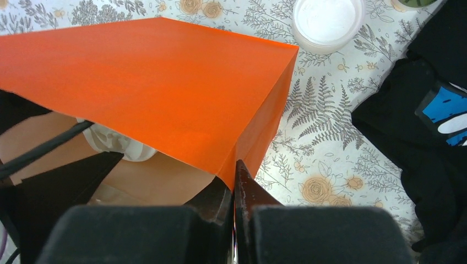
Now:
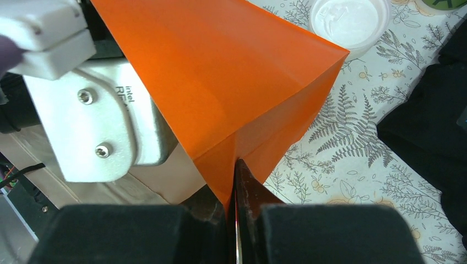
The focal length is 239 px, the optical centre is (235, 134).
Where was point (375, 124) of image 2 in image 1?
[350, 111]
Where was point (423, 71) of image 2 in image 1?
[394, 64]
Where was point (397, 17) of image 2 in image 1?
[374, 12]
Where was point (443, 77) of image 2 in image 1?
[407, 72]
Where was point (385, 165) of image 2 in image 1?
[357, 148]
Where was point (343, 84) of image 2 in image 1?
[323, 75]
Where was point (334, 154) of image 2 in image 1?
[314, 138]
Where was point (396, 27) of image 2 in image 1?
[372, 21]
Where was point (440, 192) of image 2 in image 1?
[401, 170]
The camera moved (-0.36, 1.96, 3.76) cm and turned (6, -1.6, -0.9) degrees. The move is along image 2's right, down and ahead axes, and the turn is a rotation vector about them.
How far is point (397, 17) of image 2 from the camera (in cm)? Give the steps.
Match in image 1: (374, 12)
Lens distortion: small
Corrected for the turn = (374, 12) rotated by (-6, 1.6, 0.9) degrees = (378, 42)
Shift in y = 42 − 17 = 25 px
Pixels from centre = 42 − 134 = -92 px
Depth = (focal length × move down − pixels from centre × move ahead) ÷ shift = (239 × 1.96 − (-92) × 3.76) ÷ 25 = (468.44 − (-345.92)) ÷ 25 = 814.36 ÷ 25 = 32.6 cm
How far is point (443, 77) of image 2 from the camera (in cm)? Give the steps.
Match in image 1: (407, 72)
Lens distortion: small
Corrected for the turn = (407, 72) rotated by (-6, 1.6, 0.9) degrees = (414, 100)
Shift in x = 414 − 443 = -29 px
Pixels from centre = 414 − 235 = 179 px
Depth = (focal length × move right − pixels from centre × move ahead) ÷ shift = (239 × (-0.36) − 179 × 3.76) ÷ (-29) = (-86.04 − 673.04) ÷ (-29) = -759.08 ÷ (-29) = 26.2 cm
